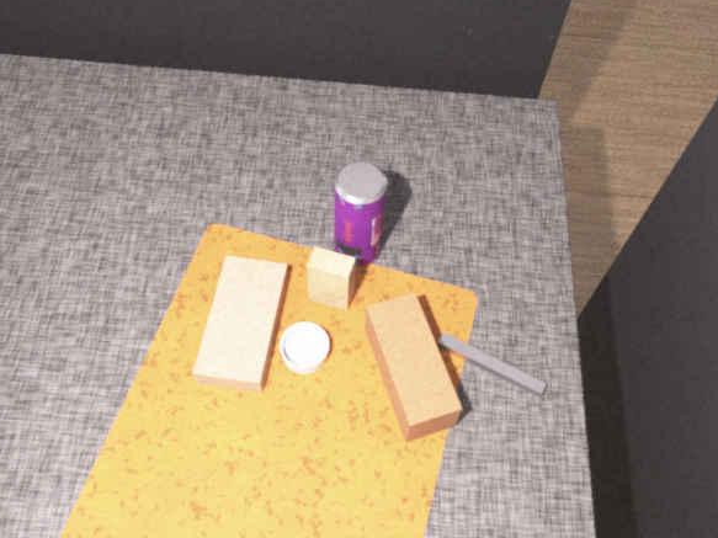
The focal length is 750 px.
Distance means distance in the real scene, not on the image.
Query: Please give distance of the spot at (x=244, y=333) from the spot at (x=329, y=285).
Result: 9.9 centimeters
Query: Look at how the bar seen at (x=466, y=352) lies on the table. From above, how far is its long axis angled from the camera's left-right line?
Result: 29 degrees
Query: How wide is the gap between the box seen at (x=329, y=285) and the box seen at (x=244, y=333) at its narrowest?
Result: 2.7 centimeters
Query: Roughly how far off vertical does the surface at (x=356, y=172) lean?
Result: 90 degrees
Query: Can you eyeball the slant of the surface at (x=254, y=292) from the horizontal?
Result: 0 degrees
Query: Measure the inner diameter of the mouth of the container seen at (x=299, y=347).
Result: 4.7 centimeters
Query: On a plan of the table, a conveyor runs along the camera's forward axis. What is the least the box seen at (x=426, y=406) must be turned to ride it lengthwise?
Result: 21 degrees
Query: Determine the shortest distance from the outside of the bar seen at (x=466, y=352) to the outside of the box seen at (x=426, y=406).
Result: 1.4 centimeters
